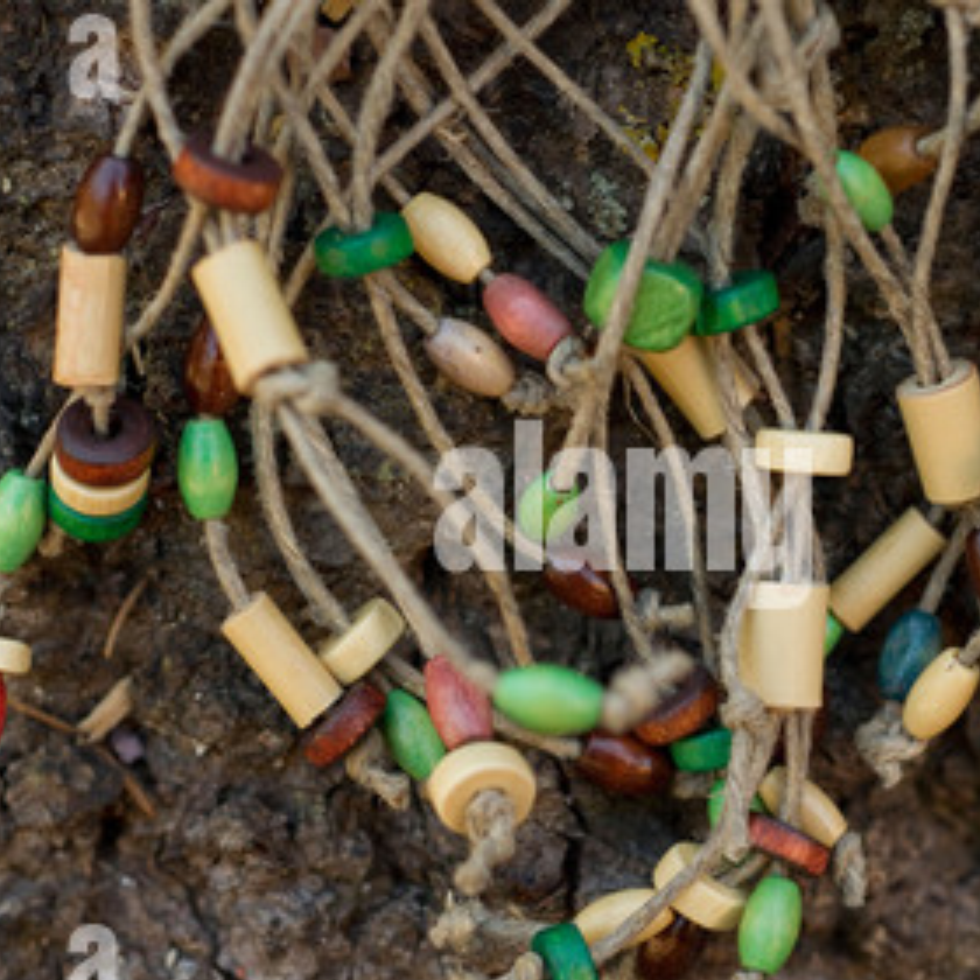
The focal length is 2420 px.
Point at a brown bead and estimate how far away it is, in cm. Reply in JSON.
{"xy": [106, 204], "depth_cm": 22.3}
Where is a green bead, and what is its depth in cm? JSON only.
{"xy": [652, 299], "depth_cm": 22.5}
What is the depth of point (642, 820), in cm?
25.9
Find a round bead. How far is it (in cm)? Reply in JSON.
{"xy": [481, 778], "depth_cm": 22.4}
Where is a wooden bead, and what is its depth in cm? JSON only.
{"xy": [250, 313], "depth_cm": 21.4}
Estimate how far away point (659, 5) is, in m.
0.24
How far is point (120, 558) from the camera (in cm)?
25.1
